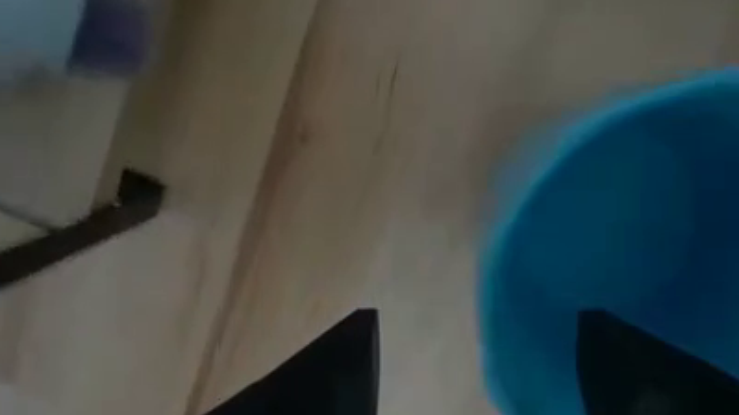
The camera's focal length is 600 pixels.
What is the forward (approach-axis) distance from the jaw tips to the bright blue mug at x=725, y=267?

6.2 centimetres more.

Does the bright blue mug at x=725, y=267 lie on the left-hand or right-hand side of the gripper?

Right.

